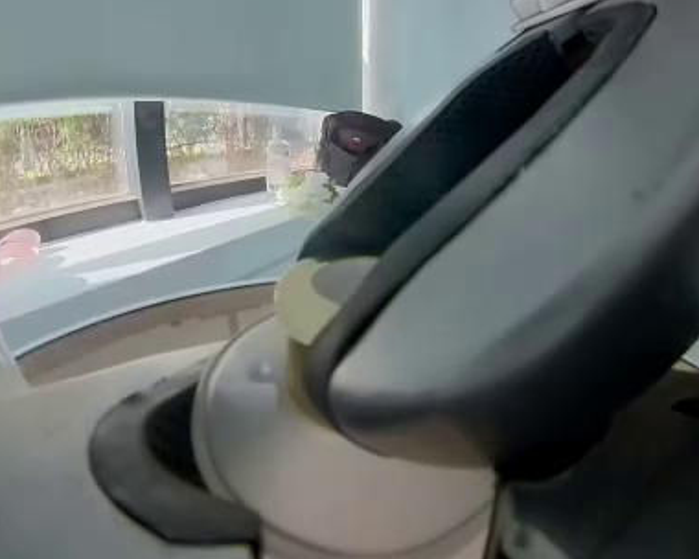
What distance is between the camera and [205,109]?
0.72m

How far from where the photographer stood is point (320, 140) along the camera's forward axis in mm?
958

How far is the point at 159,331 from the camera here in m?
0.24

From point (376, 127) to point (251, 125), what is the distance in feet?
1.54

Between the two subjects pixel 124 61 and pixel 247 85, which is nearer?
pixel 124 61

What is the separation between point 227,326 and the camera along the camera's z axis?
28.2 cm

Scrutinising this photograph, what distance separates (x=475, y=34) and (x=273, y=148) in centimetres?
112.9

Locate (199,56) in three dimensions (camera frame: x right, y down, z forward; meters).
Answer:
(-0.380, -0.524, 0.483)

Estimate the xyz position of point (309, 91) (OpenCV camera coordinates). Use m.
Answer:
(-0.145, -0.657, 0.820)

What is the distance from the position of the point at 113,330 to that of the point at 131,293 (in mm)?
247

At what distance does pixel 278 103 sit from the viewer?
735 mm

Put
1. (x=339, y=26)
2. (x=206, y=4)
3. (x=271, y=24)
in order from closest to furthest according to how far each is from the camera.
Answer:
(x=206, y=4)
(x=271, y=24)
(x=339, y=26)

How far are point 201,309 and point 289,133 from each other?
102.2 centimetres

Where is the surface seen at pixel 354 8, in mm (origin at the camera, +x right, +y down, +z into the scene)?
(20, -1135, 815)

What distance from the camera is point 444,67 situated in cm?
101.9

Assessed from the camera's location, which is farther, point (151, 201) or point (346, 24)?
point (346, 24)

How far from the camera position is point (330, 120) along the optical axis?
895mm

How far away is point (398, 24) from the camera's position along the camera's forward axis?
0.88m

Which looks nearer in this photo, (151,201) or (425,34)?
(151,201)

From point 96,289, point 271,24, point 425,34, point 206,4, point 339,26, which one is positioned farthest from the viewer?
point 425,34

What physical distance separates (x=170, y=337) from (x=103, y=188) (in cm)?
64.5

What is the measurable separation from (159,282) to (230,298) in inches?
10.54

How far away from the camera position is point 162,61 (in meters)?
0.42
